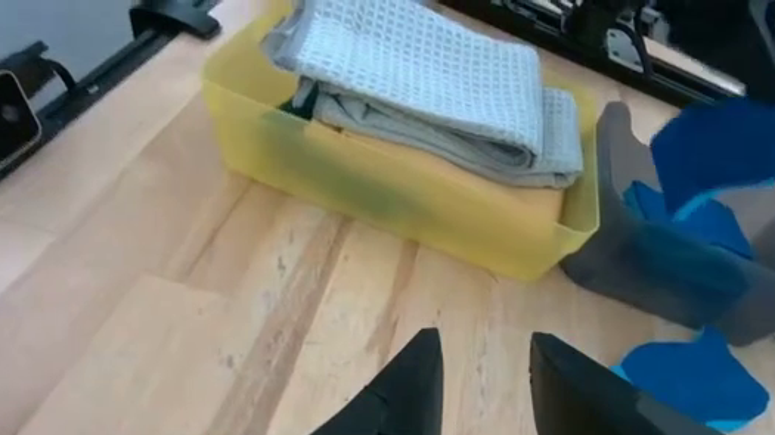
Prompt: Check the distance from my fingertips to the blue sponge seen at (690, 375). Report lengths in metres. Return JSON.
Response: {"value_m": 0.269}

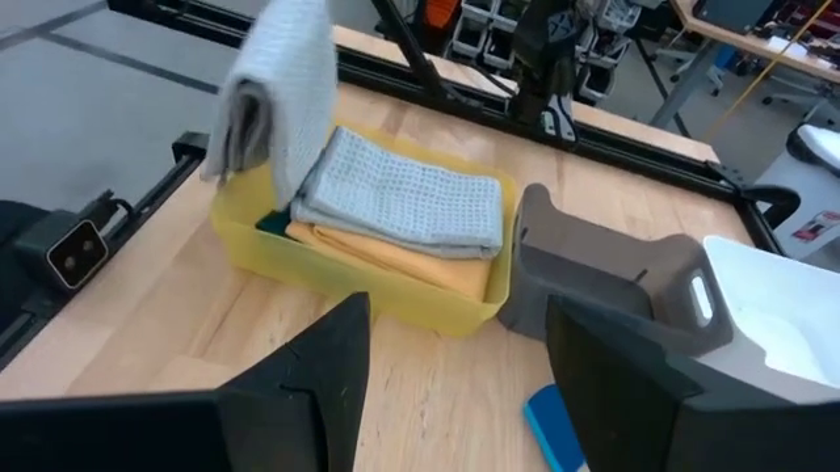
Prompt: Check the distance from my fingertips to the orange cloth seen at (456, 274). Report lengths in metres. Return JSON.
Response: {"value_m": 0.277}

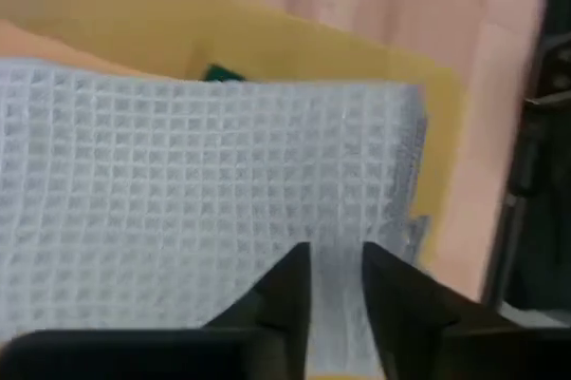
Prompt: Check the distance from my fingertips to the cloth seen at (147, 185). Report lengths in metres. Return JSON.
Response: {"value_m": 0.076}

